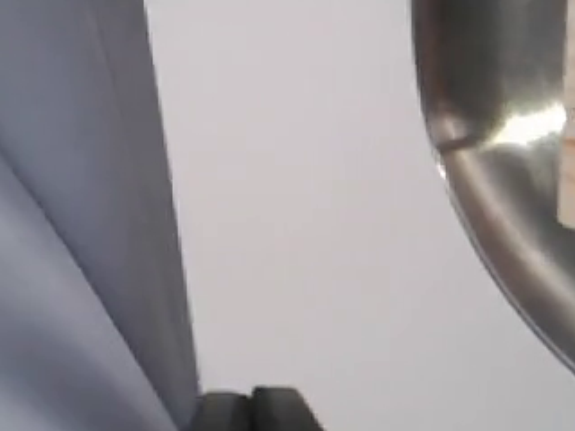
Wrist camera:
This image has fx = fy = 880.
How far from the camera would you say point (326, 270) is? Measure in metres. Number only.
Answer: 0.437
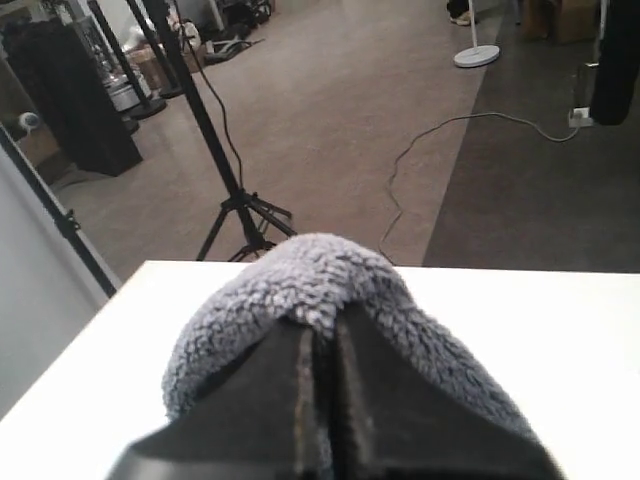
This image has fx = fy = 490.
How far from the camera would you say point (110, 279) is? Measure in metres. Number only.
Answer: 1.038
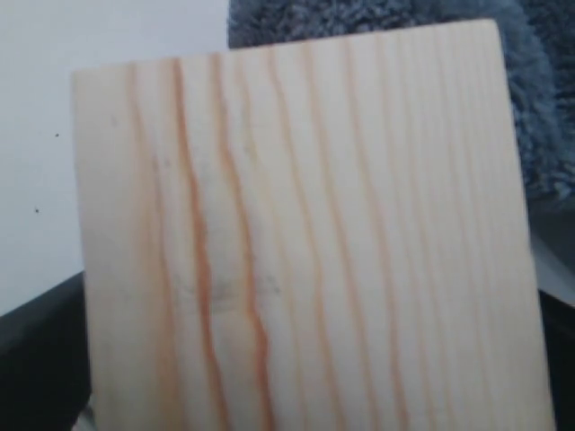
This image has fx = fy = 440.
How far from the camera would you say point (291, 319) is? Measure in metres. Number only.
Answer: 0.072
